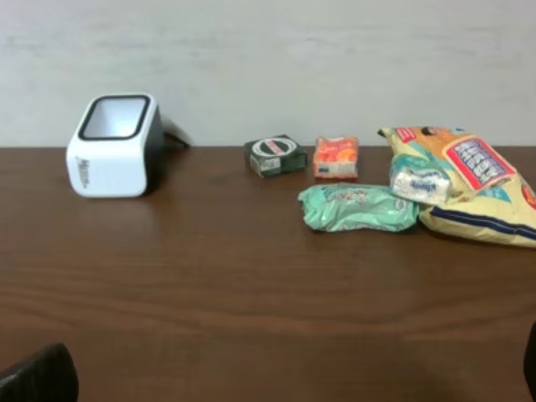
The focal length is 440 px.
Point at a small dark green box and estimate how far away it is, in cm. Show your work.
Position in the image: (275, 155)
Edges: (247, 162), (303, 150)
Size in pixels = √((303 − 247)² + (162 − 150)²) = 57 px
True size ≈ 6.9 cm
Distance from the camera = focal length × true size / size in pixels = 440 × 6.9 / 57 = 53.3 cm
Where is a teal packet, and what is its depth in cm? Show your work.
Position in the image: (344, 207)
Edges: (302, 207), (416, 207)
Size in pixels = 416 − 302 = 114 px
True size ≈ 10.5 cm
Distance from the camera = focal length × true size / size in pixels = 440 × 10.5 / 114 = 40.5 cm
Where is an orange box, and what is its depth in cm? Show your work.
Position in the image: (336, 155)
Edges: (313, 158), (357, 158)
Size in pixels = 357 − 313 = 44 px
True size ≈ 5.0 cm
Distance from the camera = focal length × true size / size in pixels = 440 × 5.0 / 44 = 50.0 cm
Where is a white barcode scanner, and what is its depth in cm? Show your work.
Position in the image: (116, 145)
Edges: (68, 145), (162, 145)
Size in pixels = 162 − 68 = 94 px
True size ≈ 10.4 cm
Distance from the camera = focal length × true size / size in pixels = 440 × 10.4 / 94 = 48.7 cm
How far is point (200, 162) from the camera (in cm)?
57.5
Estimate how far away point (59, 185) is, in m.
0.54
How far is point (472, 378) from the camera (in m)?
0.28
